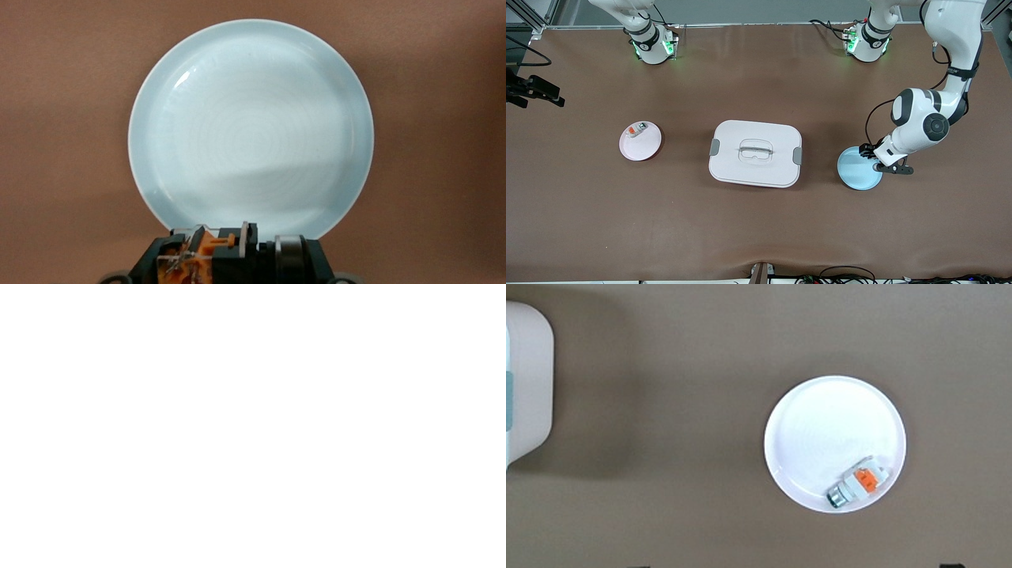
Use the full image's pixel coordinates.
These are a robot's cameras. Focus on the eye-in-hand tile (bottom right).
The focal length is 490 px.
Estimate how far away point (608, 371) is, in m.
0.65
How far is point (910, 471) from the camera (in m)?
0.66
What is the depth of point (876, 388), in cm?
64.1
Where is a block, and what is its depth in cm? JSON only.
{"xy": [859, 485], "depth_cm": 63.6}
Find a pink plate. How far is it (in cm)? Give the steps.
Pixel: (825, 435)
Endpoints: (773, 475), (898, 412)
Span in the image = √((898 - 773)² + (475 - 412)²) = 140 px
True span ≈ 18.4 cm
Distance = focal length · true span / span in the image = 490 · 18.4 / 140 = 64.4 cm
